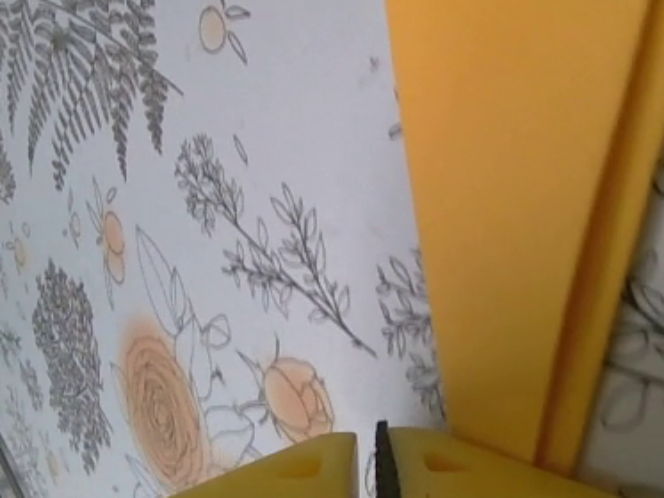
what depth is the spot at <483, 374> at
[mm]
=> 83 mm.
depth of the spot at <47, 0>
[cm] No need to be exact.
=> 18 cm.
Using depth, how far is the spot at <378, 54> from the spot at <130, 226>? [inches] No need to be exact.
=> 4 in.
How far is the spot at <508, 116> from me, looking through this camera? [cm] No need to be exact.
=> 7 cm.
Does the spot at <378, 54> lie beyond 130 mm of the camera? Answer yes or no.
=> No.
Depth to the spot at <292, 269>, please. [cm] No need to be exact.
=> 11 cm.
